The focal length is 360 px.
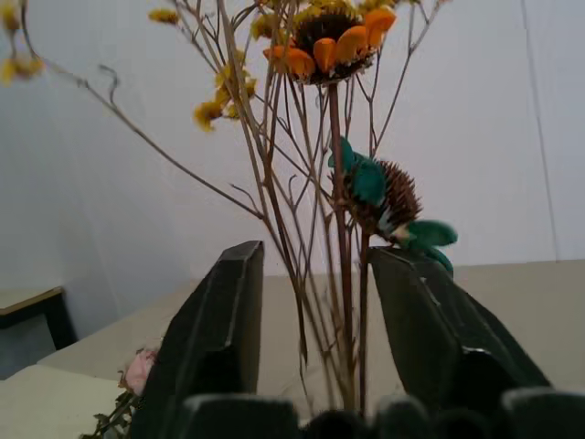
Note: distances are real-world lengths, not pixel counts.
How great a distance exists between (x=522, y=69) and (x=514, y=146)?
109 mm

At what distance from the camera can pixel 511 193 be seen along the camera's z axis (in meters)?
0.563

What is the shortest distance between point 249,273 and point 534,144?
1.971 ft

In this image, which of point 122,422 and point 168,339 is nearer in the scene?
point 168,339

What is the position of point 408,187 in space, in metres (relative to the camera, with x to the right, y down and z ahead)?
(0.036, -0.009, 0.108)

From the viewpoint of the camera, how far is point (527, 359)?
0.061m

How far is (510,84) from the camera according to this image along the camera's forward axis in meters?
0.524

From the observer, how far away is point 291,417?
0.049 metres

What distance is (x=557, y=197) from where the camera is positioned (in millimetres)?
535

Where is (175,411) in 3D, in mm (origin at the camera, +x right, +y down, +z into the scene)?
(-16, 28, 52)

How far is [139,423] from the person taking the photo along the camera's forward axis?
0.167ft

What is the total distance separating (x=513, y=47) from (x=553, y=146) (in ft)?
0.511

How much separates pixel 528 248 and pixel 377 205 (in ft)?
1.950

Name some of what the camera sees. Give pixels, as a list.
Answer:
- stems (346,303)

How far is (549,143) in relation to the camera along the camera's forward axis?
0.521 m

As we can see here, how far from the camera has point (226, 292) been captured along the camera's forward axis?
0.070 metres

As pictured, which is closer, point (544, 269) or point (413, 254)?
point (413, 254)

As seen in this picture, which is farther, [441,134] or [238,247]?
[441,134]
